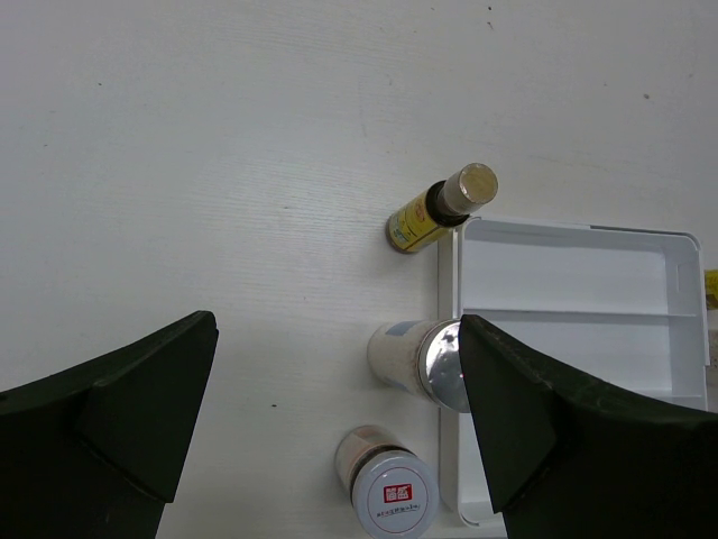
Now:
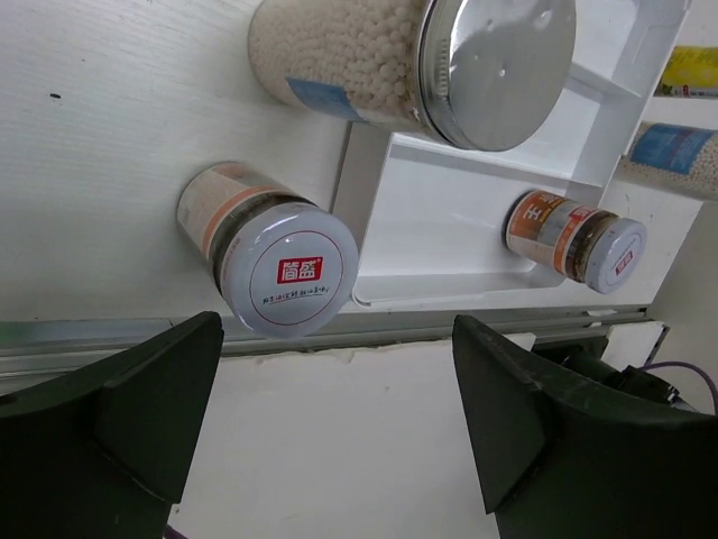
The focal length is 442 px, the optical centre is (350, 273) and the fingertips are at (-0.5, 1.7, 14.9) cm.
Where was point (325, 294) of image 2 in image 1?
[418, 510]
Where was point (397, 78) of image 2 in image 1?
[416, 383]
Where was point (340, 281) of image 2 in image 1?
[427, 501]
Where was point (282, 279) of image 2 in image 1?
[387, 499]
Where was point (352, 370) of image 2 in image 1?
out of view
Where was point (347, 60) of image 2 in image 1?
[401, 372]
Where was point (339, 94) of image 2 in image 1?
[404, 388]
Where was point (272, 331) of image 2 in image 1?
[386, 537]
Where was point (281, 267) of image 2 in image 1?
[385, 492]
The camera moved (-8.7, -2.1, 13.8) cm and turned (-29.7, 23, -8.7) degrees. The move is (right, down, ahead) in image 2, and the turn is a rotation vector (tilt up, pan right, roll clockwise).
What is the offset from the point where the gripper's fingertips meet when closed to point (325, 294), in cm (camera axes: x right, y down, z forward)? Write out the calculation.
Match in image 1: (418, 510)
Lens distortion: small
Without the rotation = (418, 510) rotated by (29.7, -23, 8.7) degrees = (220, 256)
Disparity in x = 220 − 325 = -105 px
Pixels from centre = 220 − 350 = -130 px
Depth = (focal length × move right − pixels from centre × move ahead) / disparity = (442 × (-8.7) − (-130) × 13.8) / (-105) = (-3845.4 − (-1794)) / (-105) = -2051.4 / (-105) = 19.5 cm
Right of the camera = (x − centre x) × depth / focal length = (325 − 350) × 19.5 / 442 = -1.1 cm
Down from the camera = (y − centre y) × depth / focal length = (294 − 273) × 19.5 / 442 = 0.9 cm
From the fingertips = (right, down, depth) − fingertips = (-1.1, 0.9, 19.5) − (-0.5, 1.7, 14.9) = (-0.6, -0.8, 4.6) cm
Between the fingers? no
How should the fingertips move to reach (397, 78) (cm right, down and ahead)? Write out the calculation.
Match in image 1: (416, 383)
Lens distortion: small
Without the rotation = (416, 383) rotated by (29.7, -23, 8.7) degrees = (232, 141)
Disparity in x = 232 − 397 = -165 px
Pixels from centre = 232 − 350 = -118 px
Depth = (focal length × move right − pixels from centre × move ahead) / disparity = (442 × (-8.7) − (-118) × 13.8) / (-165) = (-3845.4 − (-1628.4)) / (-165) = -2217 / (-165) = 13.4 cm
Right of the camera = (x − centre x) × depth / focal length = (397 − 350) × 13.4 / 442 = 1.4 cm
Down from the camera = (y − centre y) × depth / focal length = (78 − 273) × 13.4 / 442 = -5.9 cm
From the fingertips = (right, down, depth) − fingertips = (1.4, -5.9, 13.4) − (-0.5, 1.7, 14.9) = (1.9, -7.6, -1.5) cm
Between the fingers? no
